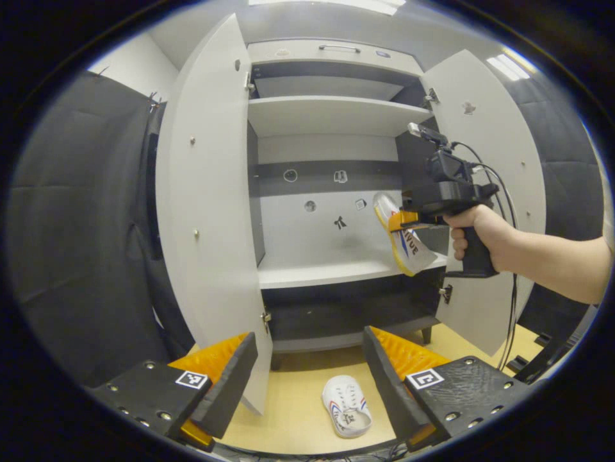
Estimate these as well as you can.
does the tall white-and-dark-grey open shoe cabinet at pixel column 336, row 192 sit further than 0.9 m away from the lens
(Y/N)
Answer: N.
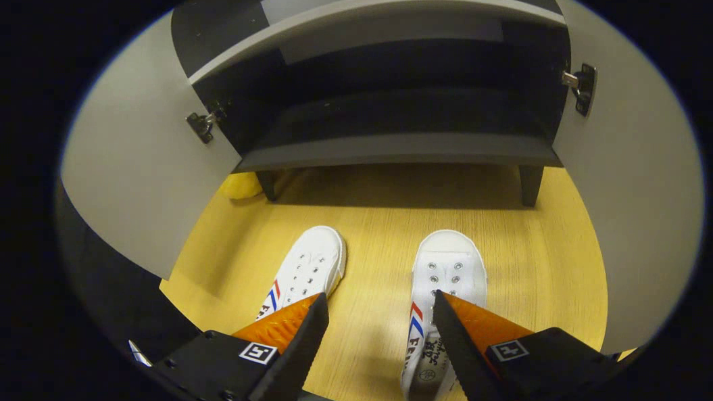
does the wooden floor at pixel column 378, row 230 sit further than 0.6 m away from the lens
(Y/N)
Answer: N.
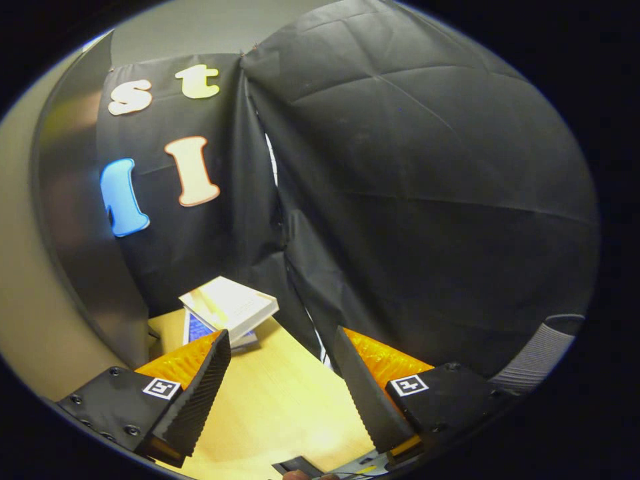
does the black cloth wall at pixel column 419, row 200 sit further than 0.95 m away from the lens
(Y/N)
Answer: N.
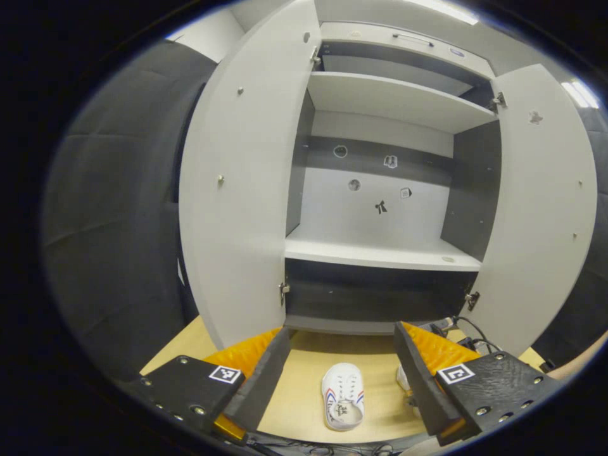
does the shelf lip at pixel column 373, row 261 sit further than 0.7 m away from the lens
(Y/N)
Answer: N.
